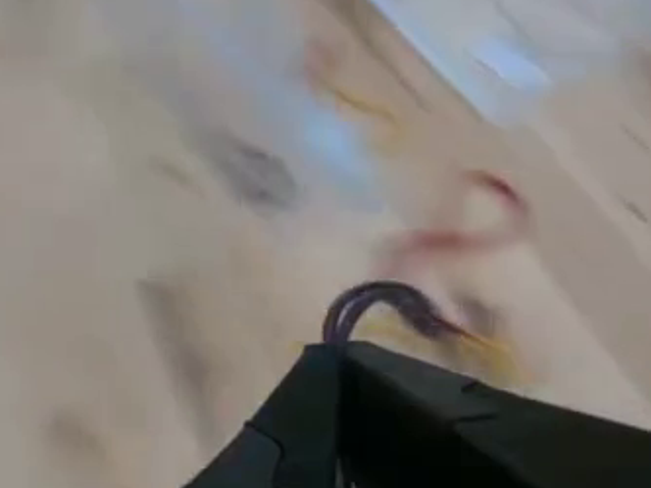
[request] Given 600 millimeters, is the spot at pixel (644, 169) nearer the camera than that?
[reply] yes
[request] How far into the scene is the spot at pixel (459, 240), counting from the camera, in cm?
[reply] Depth: 31.7 centimeters.
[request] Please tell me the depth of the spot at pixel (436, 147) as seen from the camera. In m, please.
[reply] That's 0.346 meters.
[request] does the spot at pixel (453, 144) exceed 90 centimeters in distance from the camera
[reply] no
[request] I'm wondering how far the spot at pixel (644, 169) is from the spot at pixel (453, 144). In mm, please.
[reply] The distance is about 95 millimeters.
